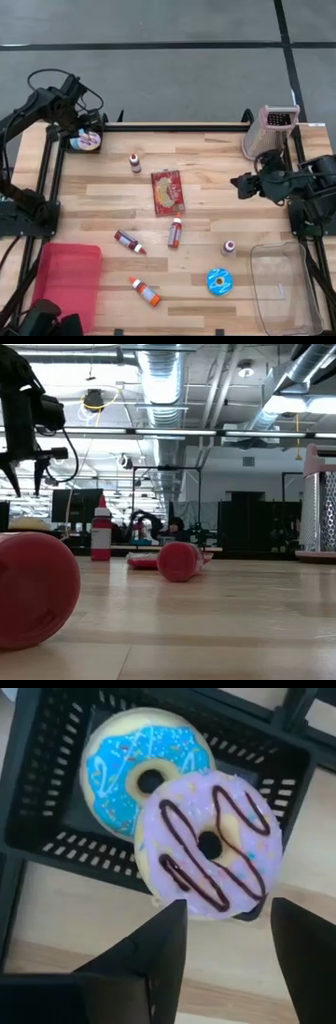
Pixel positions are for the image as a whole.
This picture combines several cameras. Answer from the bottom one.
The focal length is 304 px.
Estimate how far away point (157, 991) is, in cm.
6.4
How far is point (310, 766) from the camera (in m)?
0.177
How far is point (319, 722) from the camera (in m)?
0.225
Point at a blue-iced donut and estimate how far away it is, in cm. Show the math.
Position in the image: (129, 767)
Opposite edges: (88, 807), (186, 721)
Apparent size = √((186 − 88)² + (807 − 721)²) = 130 px
Actual size ≈ 7.6 cm
Depth = focal length × actual size ÷ apparent size = 304 × 7.6 ÷ 130 = 17.8 cm
